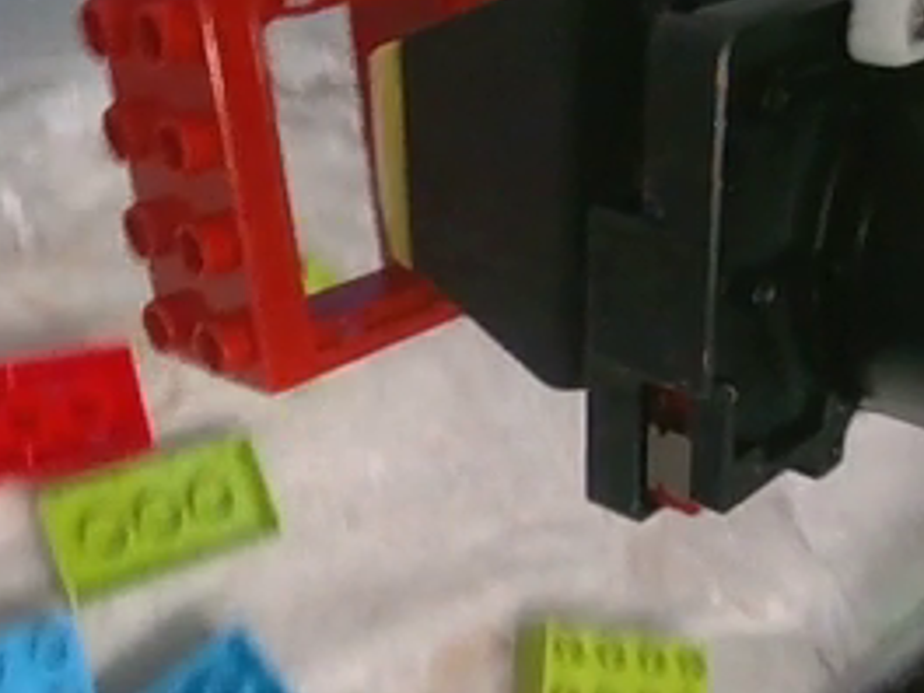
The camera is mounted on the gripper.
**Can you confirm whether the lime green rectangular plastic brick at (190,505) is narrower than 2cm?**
no

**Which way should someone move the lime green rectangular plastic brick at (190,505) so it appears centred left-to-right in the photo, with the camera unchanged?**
right

